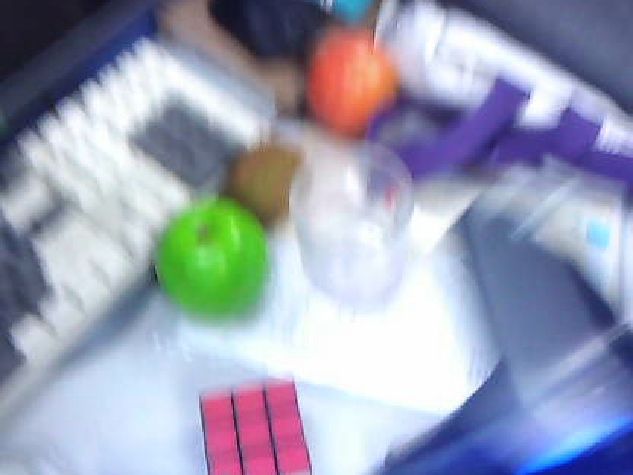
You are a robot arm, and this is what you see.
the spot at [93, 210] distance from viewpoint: 50.0 cm
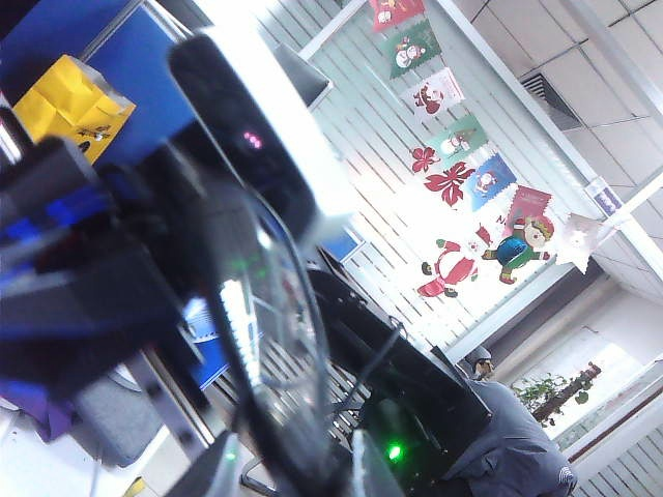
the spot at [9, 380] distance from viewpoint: 14.7 cm
